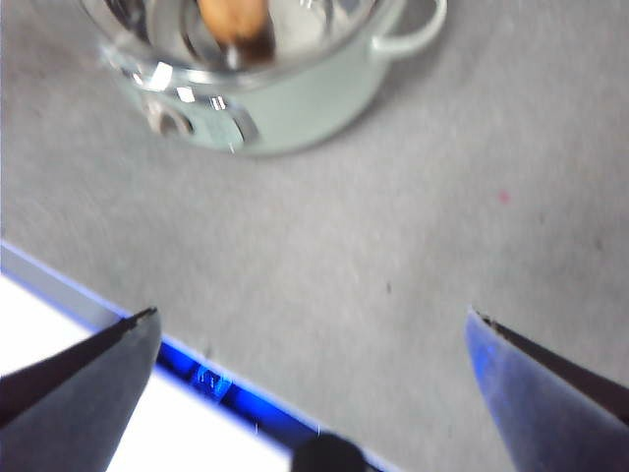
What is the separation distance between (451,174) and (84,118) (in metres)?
0.349

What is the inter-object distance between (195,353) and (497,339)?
323 mm

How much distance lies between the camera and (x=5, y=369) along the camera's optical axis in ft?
1.229

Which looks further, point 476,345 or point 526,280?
point 526,280

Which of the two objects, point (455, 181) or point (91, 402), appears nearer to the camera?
point (91, 402)

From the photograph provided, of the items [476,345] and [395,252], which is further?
[395,252]

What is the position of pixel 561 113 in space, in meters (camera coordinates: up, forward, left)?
(0.112, 0.413, -0.222)

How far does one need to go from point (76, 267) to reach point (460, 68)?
0.399m

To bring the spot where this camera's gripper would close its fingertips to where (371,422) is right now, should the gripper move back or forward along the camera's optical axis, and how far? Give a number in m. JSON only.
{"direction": "back", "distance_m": 0.041}

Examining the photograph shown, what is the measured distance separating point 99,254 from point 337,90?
252mm

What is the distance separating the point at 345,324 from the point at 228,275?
0.111m

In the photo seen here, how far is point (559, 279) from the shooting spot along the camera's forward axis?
0.383m

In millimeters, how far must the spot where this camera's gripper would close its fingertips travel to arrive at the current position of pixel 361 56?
240

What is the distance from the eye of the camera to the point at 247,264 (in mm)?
393

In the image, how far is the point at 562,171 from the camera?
15.83 inches

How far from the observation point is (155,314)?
0.109 m

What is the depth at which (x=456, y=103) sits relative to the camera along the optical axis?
0.419 metres

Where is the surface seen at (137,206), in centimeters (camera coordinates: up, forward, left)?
(2.6, 40.5, 16.9)

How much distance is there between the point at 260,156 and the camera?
1.359 feet

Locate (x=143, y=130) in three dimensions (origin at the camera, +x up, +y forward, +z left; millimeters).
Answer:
(99, 421, 168)

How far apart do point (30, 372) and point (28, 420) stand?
0.015 m

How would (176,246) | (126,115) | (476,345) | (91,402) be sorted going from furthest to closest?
(126,115) > (176,246) > (476,345) > (91,402)

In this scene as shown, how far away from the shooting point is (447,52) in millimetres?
430

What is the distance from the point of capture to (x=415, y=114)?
1.372 ft

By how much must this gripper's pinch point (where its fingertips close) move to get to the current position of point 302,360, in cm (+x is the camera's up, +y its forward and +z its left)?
(-7.7, 25.1, 1.8)

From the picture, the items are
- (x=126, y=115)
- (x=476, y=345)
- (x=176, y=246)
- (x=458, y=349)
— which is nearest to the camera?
(x=476, y=345)

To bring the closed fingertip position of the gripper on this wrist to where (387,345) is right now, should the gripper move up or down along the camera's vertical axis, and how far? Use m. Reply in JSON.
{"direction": "down", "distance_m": 0.064}
